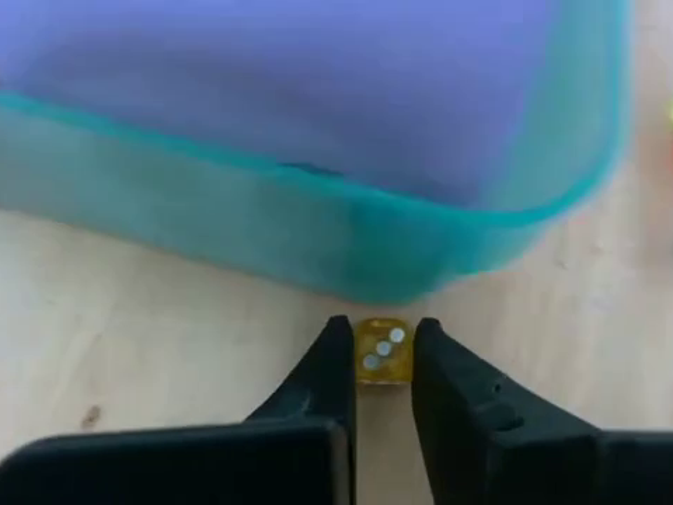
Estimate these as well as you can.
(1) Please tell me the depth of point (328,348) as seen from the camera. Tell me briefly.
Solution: That's 87 millimeters.
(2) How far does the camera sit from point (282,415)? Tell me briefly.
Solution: Close to 63 millimeters.
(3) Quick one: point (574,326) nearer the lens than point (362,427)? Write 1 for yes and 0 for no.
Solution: 0
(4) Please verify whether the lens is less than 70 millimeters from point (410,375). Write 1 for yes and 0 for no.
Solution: 0
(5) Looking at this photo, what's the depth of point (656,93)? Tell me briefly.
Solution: 118 millimeters or so.
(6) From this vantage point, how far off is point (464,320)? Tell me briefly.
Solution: It's roughly 97 millimeters from the lens.
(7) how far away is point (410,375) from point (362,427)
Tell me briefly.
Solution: Roughly 34 millimeters in a straight line.
